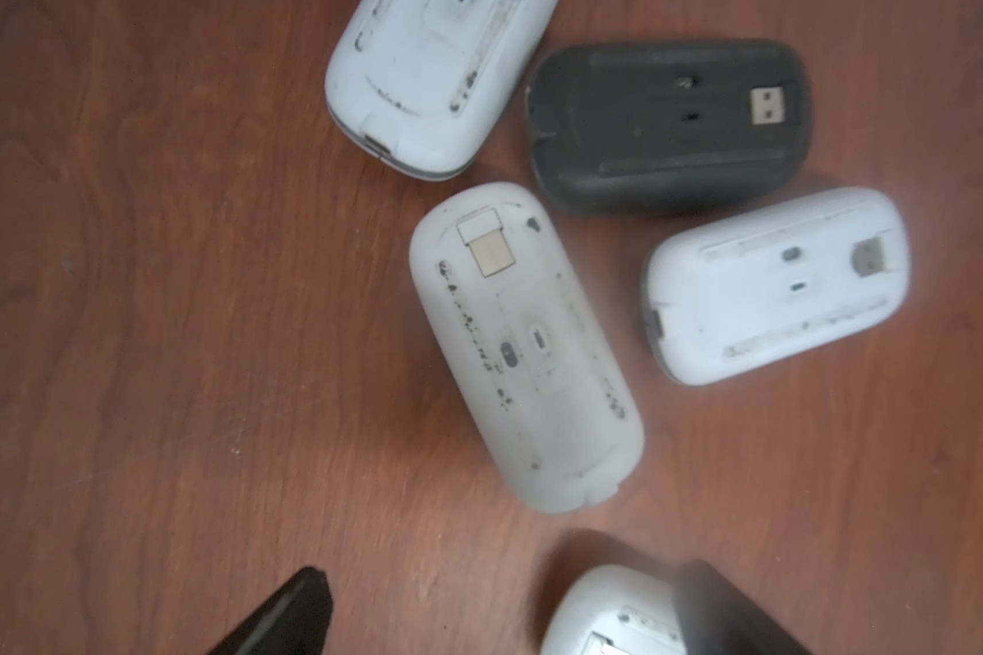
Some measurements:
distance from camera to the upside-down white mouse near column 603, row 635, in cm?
Somewhere near 13.7 cm.

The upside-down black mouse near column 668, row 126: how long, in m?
I'd say 0.107 m.

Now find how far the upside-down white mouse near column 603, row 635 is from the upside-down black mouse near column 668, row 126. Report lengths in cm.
Straight line: 16.9 cm.

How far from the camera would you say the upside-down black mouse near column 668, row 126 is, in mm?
It's 135 mm away.

